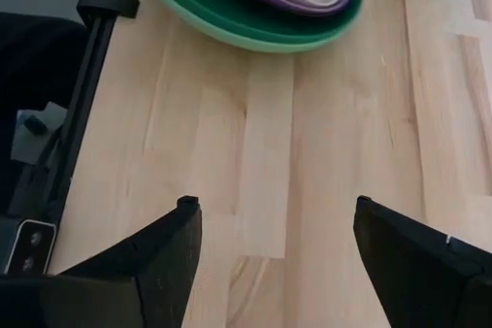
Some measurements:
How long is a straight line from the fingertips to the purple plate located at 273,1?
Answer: 26.0 centimeters.
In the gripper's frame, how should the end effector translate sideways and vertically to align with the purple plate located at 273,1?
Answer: 0.9 centimeters to the right, 8.8 centimeters up.
